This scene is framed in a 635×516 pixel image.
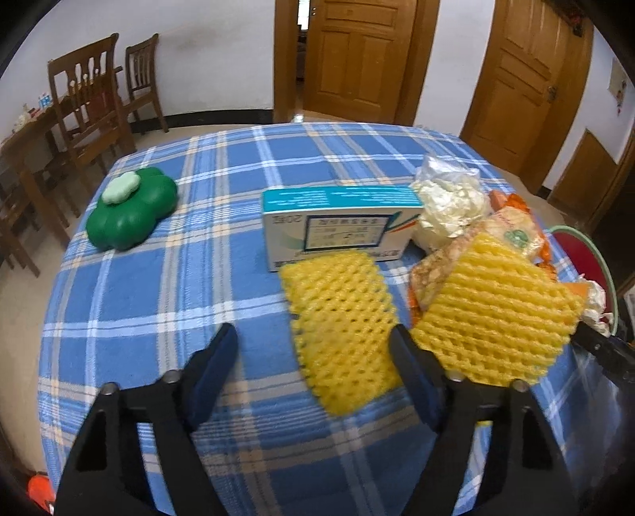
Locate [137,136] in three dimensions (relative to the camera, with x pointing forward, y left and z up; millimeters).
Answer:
(1578, 1625, 1155)

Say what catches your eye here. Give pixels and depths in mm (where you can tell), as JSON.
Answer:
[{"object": "green flower-shaped dish", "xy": [131, 206], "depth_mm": 148}, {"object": "teal box", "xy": [341, 218], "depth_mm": 124}, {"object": "yellow foam net", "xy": [341, 329]}]

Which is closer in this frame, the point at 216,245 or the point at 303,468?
the point at 303,468

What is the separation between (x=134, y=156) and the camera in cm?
24.9

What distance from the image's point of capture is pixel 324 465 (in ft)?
0.28

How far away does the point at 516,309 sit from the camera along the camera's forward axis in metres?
0.08

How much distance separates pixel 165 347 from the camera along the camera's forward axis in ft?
0.38

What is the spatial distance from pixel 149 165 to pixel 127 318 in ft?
0.67

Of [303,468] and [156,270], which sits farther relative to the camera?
[156,270]

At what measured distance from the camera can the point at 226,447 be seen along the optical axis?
0.290 ft

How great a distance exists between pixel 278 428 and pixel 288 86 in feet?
6.01

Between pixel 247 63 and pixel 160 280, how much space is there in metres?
1.76

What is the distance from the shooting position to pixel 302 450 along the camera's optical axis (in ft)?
0.30

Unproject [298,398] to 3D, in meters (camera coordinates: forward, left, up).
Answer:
(0.108, 0.008, -0.067)

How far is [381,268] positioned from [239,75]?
1815 mm

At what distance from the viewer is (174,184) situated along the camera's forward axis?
178 millimetres

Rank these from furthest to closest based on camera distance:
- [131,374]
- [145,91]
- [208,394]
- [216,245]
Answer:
[145,91]
[216,245]
[131,374]
[208,394]

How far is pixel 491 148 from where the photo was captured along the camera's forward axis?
1.49 metres
